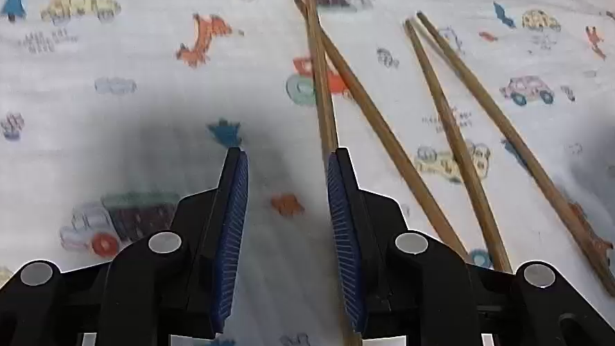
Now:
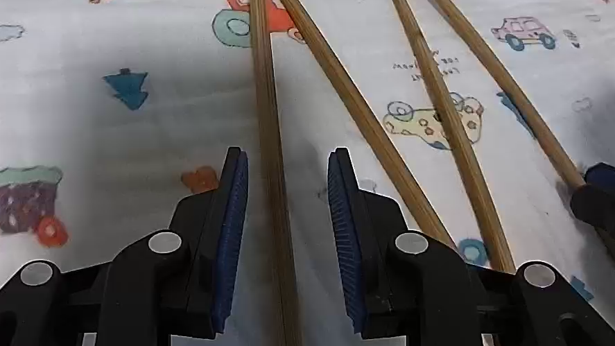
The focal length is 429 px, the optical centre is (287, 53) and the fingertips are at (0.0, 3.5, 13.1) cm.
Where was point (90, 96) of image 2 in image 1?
[196, 140]
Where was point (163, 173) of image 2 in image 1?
[258, 198]
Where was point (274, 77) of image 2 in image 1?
[336, 128]
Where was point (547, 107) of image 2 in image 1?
[543, 152]
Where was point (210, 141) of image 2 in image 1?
[290, 177]
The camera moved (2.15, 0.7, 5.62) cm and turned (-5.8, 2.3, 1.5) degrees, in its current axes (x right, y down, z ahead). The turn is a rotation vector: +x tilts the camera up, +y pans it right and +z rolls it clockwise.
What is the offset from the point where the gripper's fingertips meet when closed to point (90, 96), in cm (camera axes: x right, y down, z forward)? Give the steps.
Same point in image 1: (196, 140)
Lens distortion: too large to triangulate
Depth ≈ 14.4 cm
Right of the camera ≈ -7.2 cm
Down from the camera ≈ 1.6 cm
Offset = (right, down, depth) − fingertips = (-7.2, 1.6, 14.4) − (0.0, 3.5, 13.1) = (-7.2, -1.9, 1.3) cm
Would the fingertips close on that exact spot? no
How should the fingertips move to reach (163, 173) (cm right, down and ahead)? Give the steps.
Same point in image 1: (258, 198)
Lens distortion: small
With the camera's turn undone = (258, 198) rotated by (5.8, -2.3, -1.5) degrees = (245, 152)
Shift in x = 245 − 163 = 82 px
Pixels from centre = 245 − 287 = -42 px
Depth = (focal length × move right − pixels from centre × move ahead) ÷ shift = (429 × 2.15 − (-42) × 5.62) ÷ 82 = (922.35 − (-236.04)) ÷ 82 = 1158.39 ÷ 82 = 14.1 cm
Right of the camera ≈ -4.3 cm
Down from the camera ≈ 4.2 cm
Offset = (right, down, depth) − fingertips = (-4.3, 4.2, 14.1) − (0.0, 3.5, 13.1) = (-4.3, 0.7, 1.0) cm
Would the fingertips close on that exact spot? maybe
